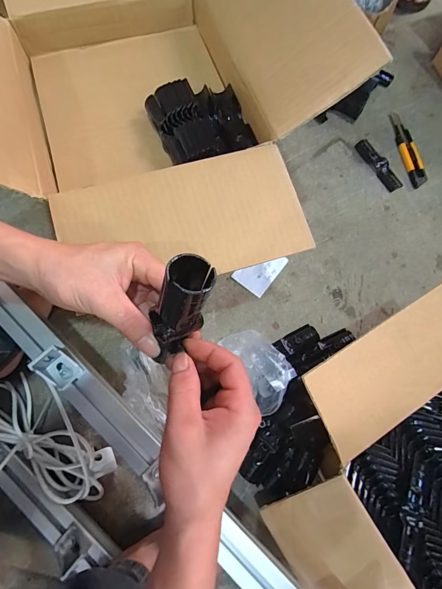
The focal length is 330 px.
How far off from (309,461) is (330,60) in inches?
20.65

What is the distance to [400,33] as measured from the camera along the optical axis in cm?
84.6

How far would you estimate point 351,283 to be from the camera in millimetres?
639

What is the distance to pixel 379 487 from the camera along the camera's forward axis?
0.464 meters

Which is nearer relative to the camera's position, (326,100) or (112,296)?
(112,296)

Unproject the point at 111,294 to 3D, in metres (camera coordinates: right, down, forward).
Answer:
(-0.085, 0.000, 0.260)

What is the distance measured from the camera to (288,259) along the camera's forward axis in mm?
645

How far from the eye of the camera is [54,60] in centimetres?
51.1

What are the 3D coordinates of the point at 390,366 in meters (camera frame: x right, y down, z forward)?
(0.213, 0.090, 0.419)

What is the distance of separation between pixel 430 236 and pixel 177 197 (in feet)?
1.842

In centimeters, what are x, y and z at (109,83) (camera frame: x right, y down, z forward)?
(-16.5, -31.2, 49.5)

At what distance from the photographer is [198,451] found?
0.230m

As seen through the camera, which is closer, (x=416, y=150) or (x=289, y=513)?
(x=289, y=513)

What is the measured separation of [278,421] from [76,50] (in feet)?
2.131

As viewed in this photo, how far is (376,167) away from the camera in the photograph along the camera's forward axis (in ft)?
2.323

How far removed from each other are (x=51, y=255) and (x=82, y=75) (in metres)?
0.396

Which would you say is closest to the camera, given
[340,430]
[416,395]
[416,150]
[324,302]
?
[340,430]

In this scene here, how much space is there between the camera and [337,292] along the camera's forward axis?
0.632 meters

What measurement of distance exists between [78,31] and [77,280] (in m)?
0.458

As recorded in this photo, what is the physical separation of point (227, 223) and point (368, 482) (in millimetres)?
405

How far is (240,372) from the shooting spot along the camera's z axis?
258mm

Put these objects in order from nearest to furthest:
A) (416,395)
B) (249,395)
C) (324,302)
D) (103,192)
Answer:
(249,395), (103,192), (416,395), (324,302)

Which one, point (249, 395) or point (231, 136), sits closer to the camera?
point (249, 395)
